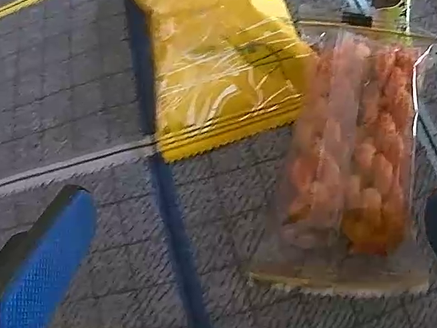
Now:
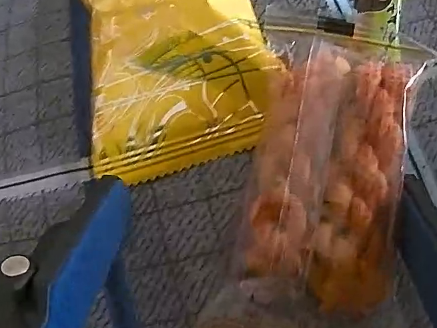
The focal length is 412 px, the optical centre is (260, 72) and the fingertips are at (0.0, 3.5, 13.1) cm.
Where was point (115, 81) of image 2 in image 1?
[175, 70]
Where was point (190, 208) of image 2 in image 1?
[241, 172]
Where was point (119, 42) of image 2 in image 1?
[177, 37]
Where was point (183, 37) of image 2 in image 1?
[231, 32]
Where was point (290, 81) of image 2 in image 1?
[321, 64]
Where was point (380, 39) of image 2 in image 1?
[394, 29]
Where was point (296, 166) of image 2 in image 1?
[329, 130]
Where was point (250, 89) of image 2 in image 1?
[288, 73]
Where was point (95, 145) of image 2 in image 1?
[159, 124]
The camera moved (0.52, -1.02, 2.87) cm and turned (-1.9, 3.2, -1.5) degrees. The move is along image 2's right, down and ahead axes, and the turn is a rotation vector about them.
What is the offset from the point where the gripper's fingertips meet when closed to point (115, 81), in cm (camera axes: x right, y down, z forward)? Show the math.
In image 1: (175, 70)
Lens distortion: too large to triangulate
Estimated depth ~ 12.9 cm
Right of the camera ~ -4.8 cm
Down from the camera ~ 0.3 cm
From the fingertips = (right, down, depth) - fingertips = (-4.8, 0.3, 12.9) - (0.0, 3.5, 13.1) = (-4.8, -3.2, -0.2) cm
Between the fingers? no
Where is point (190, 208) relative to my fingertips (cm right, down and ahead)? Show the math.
In image 1: (241, 172)
Lens distortion: small
Corrected for the turn = (241, 172) rotated by (1.9, -3.2, 1.5) degrees = (216, 157)
Shift in y = 157 - 208 = -51 px
Pixels from centre = 157 - 72 = 85 px
Depth = (focal length * move down - pixels from centre * move ahead) / shift = (412 * (-1.02) - 85 * 2.87) / (-51) = (-420.24 - 243.95) / (-51) = -664.19 / (-51) = 13.0 cm
Right of the camera ~ -2.3 cm
Down from the camera ~ 4.5 cm
From the fingertips = (right, down, depth) - fingertips = (-2.3, 4.5, 13.0) - (0.0, 3.5, 13.1) = (-2.3, 1.0, -0.1) cm
Between the fingers? maybe
